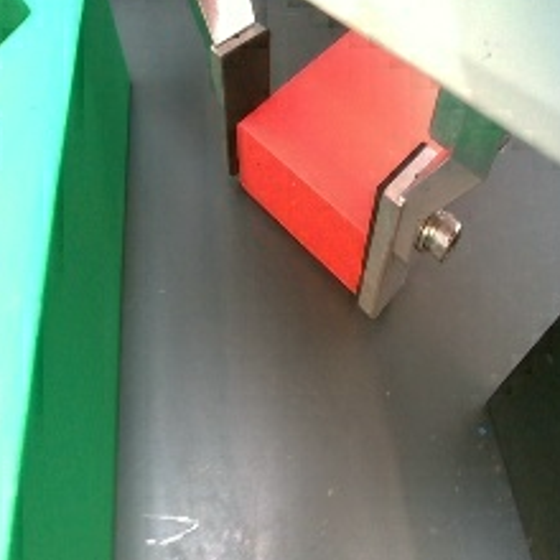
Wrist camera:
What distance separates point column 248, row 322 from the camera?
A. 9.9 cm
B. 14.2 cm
B
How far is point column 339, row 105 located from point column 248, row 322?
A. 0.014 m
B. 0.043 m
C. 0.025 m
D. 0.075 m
D
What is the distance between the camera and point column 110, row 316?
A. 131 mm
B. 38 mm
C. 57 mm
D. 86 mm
A
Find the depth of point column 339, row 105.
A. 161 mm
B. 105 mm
A
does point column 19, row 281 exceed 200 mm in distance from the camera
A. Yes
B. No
B
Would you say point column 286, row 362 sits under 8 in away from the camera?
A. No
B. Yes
B
